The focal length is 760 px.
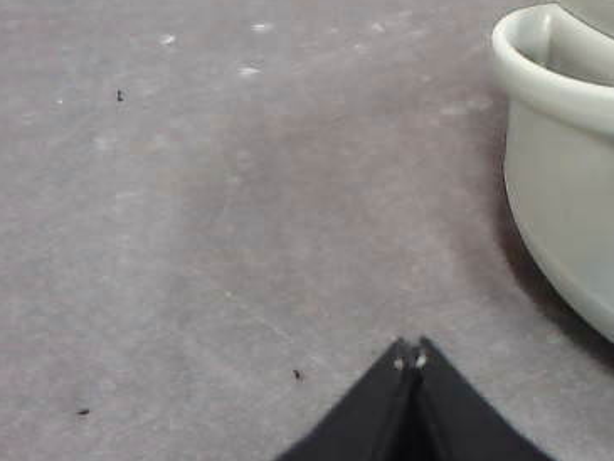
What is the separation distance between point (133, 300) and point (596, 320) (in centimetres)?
17.8

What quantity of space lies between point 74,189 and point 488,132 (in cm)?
20.9

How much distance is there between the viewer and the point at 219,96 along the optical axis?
0.46 m

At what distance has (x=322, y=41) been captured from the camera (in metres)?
0.51

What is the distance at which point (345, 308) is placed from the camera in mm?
299

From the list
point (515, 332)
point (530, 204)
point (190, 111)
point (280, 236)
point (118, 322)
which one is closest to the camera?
point (530, 204)

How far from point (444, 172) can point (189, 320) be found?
14.4 cm

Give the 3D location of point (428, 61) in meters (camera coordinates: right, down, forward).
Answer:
(0.075, -0.106, 0.471)

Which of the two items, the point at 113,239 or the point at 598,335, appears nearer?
the point at 598,335

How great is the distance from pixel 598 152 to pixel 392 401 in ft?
0.43

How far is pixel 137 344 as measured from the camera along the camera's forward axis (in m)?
0.30

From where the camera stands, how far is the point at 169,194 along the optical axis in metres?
0.38

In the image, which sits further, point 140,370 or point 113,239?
point 113,239

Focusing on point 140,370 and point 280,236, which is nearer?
point 140,370

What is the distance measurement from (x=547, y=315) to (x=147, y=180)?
206mm

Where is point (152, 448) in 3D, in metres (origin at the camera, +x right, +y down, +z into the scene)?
(-0.049, 0.070, 0.257)

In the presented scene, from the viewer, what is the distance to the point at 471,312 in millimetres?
289

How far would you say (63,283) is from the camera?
0.33m

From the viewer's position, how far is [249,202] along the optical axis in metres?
0.36

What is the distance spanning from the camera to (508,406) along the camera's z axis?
9.89 inches

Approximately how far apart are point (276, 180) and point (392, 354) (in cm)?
25.9

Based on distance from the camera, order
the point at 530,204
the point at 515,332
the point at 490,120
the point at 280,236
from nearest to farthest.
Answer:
the point at 530,204, the point at 515,332, the point at 280,236, the point at 490,120

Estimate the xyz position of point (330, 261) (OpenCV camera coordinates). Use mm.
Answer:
(10, 13, 323)
